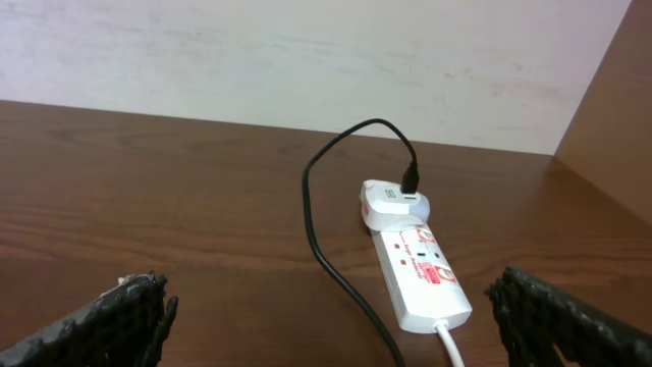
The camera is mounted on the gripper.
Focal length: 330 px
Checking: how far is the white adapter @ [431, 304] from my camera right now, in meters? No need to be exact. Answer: The white adapter @ [431, 304] sits about 0.27 meters away.
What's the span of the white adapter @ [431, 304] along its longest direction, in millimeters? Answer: 153 millimeters.
